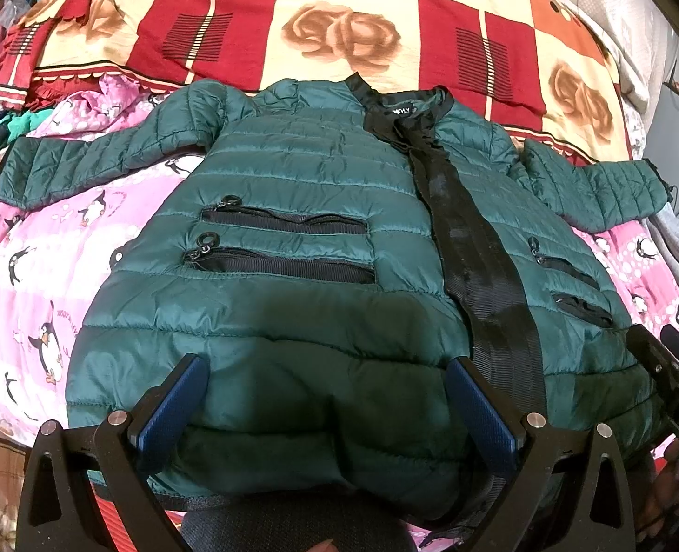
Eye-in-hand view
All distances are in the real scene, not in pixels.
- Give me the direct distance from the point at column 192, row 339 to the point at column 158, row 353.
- 1.9 centimetres
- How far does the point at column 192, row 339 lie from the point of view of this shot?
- 11.6 centimetres
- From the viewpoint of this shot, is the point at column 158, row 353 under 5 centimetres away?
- no
